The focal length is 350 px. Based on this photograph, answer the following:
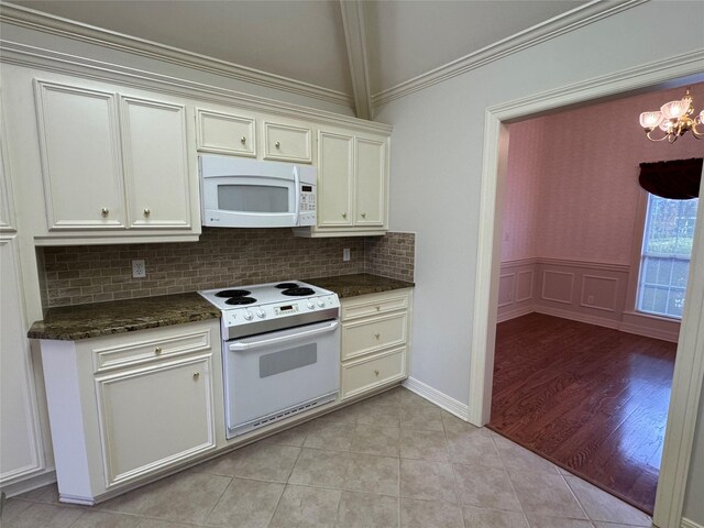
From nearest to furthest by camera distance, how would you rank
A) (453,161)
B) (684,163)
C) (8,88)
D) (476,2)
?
(8,88), (476,2), (453,161), (684,163)

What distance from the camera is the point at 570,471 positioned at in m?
2.03

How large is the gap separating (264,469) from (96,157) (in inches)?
77.5

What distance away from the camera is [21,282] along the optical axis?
1.71m

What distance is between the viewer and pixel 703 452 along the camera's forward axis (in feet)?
5.03

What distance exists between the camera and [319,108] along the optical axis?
2.91 m

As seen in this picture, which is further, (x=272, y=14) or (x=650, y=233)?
(x=650, y=233)

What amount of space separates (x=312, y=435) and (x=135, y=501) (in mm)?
1035

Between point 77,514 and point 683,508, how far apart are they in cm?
292

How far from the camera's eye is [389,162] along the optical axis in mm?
2951

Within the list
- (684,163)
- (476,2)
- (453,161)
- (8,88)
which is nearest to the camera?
(8,88)

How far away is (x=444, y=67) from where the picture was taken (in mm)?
2404

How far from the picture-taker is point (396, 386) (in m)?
3.05

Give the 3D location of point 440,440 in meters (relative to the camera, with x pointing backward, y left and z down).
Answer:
(-2.32, -0.59, 1.18)

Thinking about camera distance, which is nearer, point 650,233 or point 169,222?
point 169,222

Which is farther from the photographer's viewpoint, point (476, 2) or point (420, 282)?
point (420, 282)

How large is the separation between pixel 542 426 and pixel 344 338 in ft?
5.05

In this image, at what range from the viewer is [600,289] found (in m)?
4.79

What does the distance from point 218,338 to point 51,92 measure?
1.47 metres

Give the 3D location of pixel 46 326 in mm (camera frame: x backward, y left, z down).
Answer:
(-1659, 1461, 297)

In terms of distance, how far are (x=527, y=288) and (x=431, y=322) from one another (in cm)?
328

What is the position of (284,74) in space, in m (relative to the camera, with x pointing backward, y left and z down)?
(-2.62, 0.51, -1.43)

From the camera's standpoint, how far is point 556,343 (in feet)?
13.4
